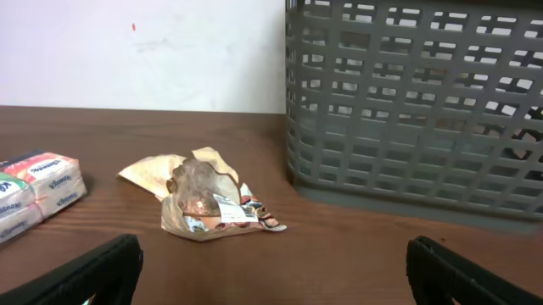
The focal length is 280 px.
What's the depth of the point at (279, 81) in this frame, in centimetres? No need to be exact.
59 centimetres
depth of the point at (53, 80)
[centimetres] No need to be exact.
56 centimetres
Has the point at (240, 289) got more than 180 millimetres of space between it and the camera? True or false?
true
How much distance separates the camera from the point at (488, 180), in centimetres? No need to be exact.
31 centimetres
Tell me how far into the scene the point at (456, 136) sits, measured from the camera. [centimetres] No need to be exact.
27 centimetres
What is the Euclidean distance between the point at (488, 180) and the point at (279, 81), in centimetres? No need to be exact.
41 centimetres
